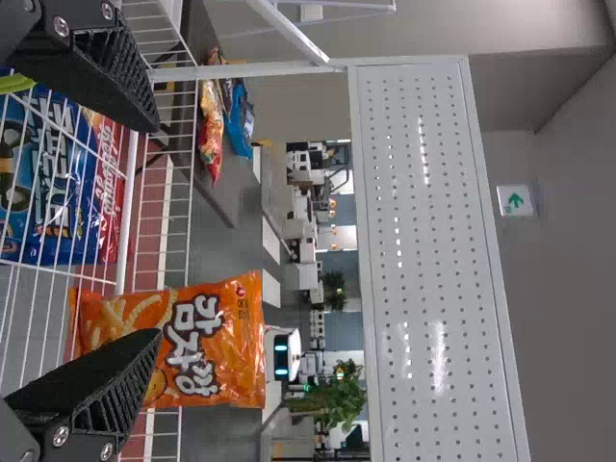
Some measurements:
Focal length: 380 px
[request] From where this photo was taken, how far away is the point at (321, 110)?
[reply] about 2328 millimetres
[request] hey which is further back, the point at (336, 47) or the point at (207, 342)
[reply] the point at (336, 47)
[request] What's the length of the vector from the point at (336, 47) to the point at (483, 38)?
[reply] about 794 millimetres
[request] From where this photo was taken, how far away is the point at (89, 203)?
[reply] about 508 millimetres
